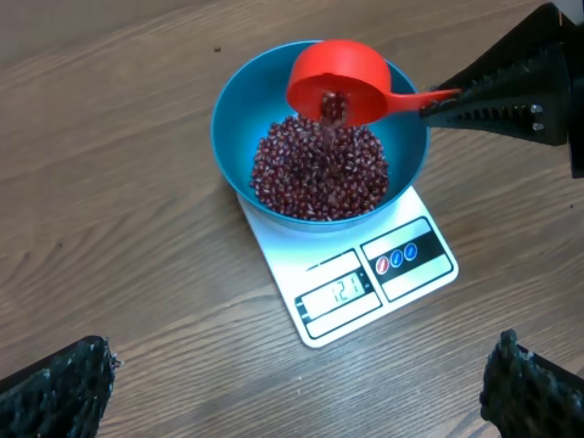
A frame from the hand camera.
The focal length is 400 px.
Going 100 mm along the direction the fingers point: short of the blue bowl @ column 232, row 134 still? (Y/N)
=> Y
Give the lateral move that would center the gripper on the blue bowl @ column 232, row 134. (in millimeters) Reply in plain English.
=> Maybe 60 mm to the left.
